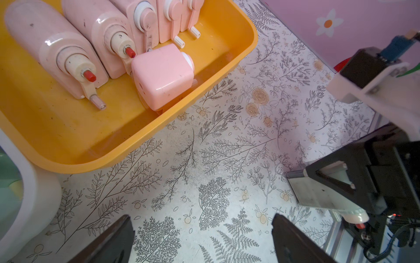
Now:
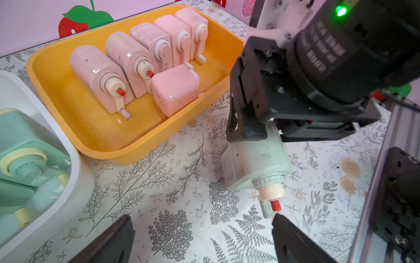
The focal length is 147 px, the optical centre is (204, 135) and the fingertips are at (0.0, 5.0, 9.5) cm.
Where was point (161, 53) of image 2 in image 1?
[144, 22]
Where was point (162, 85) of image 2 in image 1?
[146, 72]
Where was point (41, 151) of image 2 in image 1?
out of view
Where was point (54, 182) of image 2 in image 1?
[5, 192]
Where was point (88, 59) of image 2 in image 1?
[36, 24]
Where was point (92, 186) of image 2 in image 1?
[59, 193]
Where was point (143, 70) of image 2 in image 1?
[119, 47]
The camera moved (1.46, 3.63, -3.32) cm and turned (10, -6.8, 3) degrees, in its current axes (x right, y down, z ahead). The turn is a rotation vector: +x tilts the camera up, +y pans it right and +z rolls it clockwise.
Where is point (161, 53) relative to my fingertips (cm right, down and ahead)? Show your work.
Same point in image 1: (144, 22)
Lens distortion: small
Without the rotation = (144, 22) rotated by (-10, 6.8, -3) degrees = (164, 64)
Disparity in y = 64 - 53 = 11 px
Pixels from centre = 64 - 135 = -71 px
Depth = (focal length * move down - pixels from centre * move ahead) / disparity = (147 * 3.63 - (-71) * (-3.32)) / 11 = (533.61 - 235.72) / 11 = 297.89 / 11 = 27.1 cm
Right of the camera: about -8.0 cm
Down from the camera: about -14.3 cm
From the fingertips = (right, down, depth) - fingertips = (-8.0, -14.3, 27.1) - (0.0, 5.0, 9.5) = (-8.0, -19.3, 17.6) cm
Between the fingers? no
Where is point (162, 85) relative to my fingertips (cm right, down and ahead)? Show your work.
Same point in image 1: (146, 72)
Lens distortion: small
Without the rotation = (146, 72) rotated by (-10, 6.8, -3) degrees = (166, 105)
Disparity in y = 105 - 85 = 20 px
Pixels from centre = 105 - 135 = -30 px
Depth = (focal length * move down - pixels from centre * move ahead) / disparity = (147 * 3.63 - (-30) * (-3.32)) / 20 = (533.61 - 99.6) / 20 = 434.01 / 20 = 21.7 cm
Right of the camera: about -6.2 cm
Down from the camera: about -7.0 cm
From the fingertips = (right, down, depth) - fingertips = (-6.2, -7.0, 21.7) - (0.0, 5.0, 9.5) = (-6.2, -12.0, 12.2) cm
Between the fingers? no
